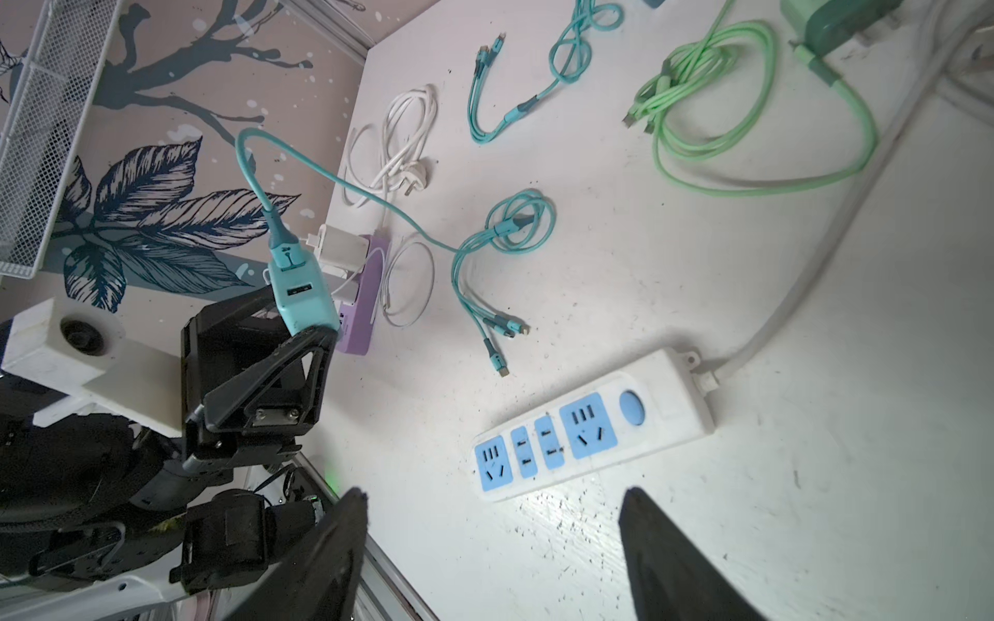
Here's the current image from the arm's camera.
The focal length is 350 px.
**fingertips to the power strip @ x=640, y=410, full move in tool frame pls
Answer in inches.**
3.6 in right, then 2.6 in down, then 4.1 in forward

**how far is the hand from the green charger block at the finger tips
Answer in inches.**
11.6 in

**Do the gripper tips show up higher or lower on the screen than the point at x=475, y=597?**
higher

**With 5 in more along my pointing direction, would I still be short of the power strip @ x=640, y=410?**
no

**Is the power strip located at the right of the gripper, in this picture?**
yes

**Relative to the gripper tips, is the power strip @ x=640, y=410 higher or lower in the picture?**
higher

